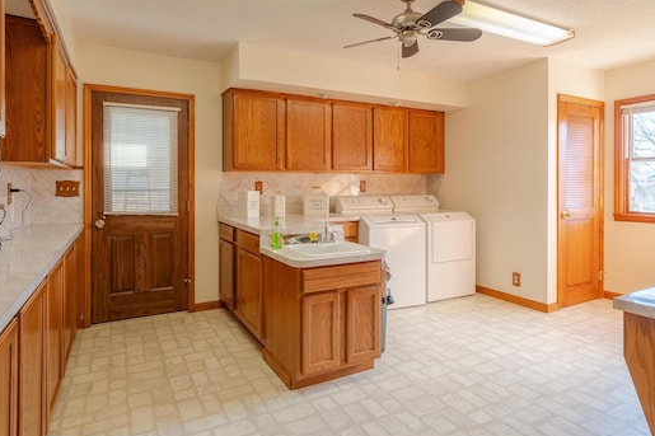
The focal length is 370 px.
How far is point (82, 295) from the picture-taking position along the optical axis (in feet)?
10.6

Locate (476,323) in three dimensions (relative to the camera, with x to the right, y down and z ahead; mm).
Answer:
(1364, 971, 3623)

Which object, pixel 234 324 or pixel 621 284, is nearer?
pixel 234 324

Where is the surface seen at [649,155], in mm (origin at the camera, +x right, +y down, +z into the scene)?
(3278, -653, 4041)

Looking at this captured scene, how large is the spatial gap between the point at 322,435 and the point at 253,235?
4.80ft

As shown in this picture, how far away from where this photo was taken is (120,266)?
3400 mm

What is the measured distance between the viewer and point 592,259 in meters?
4.37

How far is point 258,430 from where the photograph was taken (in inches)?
78.3

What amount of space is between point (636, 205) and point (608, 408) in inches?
109

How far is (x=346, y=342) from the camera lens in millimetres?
2455

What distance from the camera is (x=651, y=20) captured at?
298 cm

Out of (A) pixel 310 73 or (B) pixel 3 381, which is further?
(A) pixel 310 73

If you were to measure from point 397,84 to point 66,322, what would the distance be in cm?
376

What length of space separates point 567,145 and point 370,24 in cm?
255

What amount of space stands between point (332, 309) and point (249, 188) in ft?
6.67

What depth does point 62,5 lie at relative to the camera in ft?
7.51

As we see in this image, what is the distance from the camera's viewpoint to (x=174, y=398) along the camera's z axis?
7.32 ft

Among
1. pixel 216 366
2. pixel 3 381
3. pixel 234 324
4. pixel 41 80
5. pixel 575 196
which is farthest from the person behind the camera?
pixel 575 196

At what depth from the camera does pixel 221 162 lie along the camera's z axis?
378 cm

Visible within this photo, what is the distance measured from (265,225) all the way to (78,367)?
5.41 feet

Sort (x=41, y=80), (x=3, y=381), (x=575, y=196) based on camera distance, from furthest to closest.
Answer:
(x=575, y=196)
(x=41, y=80)
(x=3, y=381)

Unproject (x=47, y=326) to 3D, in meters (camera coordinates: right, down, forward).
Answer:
(-1.31, 0.51, 1.66)

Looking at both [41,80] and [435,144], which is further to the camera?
[435,144]
